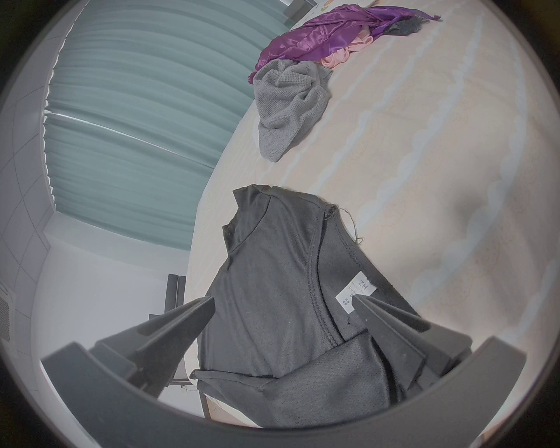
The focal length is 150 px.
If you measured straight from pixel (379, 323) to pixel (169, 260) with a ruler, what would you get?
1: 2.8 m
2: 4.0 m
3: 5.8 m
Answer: 1
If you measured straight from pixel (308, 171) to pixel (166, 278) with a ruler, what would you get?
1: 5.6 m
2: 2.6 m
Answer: 2
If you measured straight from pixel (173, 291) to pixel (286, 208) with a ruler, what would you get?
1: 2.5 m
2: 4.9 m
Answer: 1
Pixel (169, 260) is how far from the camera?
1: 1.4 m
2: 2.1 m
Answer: 2
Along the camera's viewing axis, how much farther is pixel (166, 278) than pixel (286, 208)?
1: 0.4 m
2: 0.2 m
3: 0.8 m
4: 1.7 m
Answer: 4
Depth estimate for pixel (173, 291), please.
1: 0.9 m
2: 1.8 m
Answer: 2
